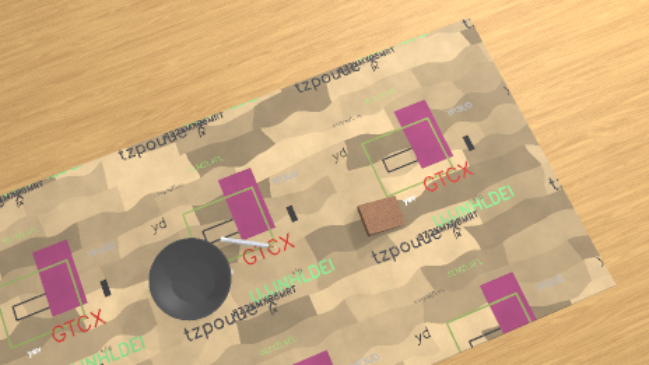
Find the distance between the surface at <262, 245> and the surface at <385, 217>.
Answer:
roughly 23.7 centimetres
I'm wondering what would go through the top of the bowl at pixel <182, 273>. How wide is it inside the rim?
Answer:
roughly 14.4 centimetres
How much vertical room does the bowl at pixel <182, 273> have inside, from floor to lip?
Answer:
roughly 3.1 centimetres
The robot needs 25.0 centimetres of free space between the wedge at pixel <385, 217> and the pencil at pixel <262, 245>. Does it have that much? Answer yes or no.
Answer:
no
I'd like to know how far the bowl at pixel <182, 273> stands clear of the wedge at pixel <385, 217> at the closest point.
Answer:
roughly 26.1 centimetres
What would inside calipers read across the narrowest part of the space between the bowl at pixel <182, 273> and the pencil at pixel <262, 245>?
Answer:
roughly 3.0 centimetres
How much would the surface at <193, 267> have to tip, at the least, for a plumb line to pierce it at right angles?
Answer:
roughly 0 degrees
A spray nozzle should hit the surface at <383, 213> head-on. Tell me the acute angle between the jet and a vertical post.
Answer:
roughly 15 degrees
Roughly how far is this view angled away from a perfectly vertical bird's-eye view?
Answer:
roughly 18 degrees
